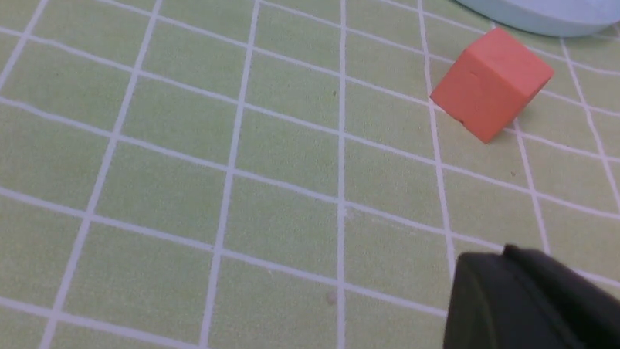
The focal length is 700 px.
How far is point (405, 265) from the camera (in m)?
0.26
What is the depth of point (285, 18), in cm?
34.1
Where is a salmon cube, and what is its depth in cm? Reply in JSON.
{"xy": [492, 83], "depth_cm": 31.2}
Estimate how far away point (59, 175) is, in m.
0.24
